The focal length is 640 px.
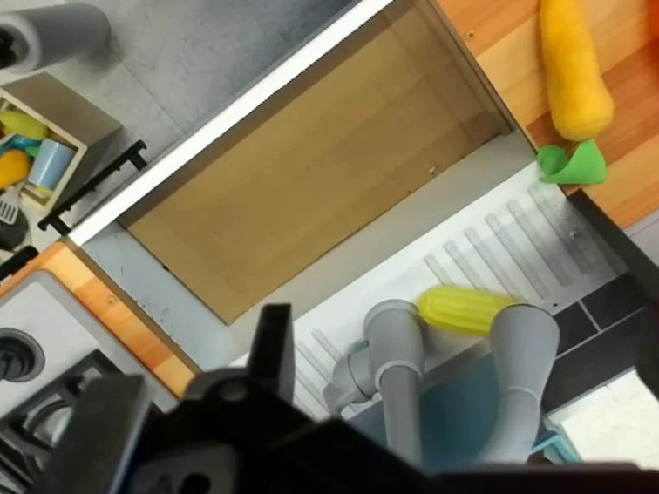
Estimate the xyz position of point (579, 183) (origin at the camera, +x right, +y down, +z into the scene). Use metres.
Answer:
(0.182, -0.046, 0.458)

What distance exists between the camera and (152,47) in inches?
39.82

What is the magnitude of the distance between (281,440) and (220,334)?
0.54 meters

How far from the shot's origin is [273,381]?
0.12m

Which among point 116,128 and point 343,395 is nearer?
point 343,395

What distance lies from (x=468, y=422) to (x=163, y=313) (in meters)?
0.28

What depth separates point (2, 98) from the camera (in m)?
0.91

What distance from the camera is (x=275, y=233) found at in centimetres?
59.0

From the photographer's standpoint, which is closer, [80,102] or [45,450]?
[45,450]

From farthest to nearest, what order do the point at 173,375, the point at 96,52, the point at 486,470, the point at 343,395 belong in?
the point at 96,52
the point at 173,375
the point at 343,395
the point at 486,470

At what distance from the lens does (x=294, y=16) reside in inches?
38.51

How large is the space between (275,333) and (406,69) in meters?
0.43

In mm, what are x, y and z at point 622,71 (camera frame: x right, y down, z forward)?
(196, -118, 420)

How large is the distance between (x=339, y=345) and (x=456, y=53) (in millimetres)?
255

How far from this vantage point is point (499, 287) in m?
0.50

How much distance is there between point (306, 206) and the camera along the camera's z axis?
0.58 m

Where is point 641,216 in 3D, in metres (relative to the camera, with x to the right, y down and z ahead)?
(0.231, -0.023, 0.464)

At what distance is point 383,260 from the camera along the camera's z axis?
497 mm

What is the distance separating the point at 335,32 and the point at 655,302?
0.34 metres

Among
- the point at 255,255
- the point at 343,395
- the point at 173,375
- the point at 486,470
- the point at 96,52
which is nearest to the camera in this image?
the point at 486,470

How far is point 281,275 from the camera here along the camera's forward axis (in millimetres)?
609

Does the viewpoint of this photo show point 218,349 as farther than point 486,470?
Yes

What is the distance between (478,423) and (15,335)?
360mm
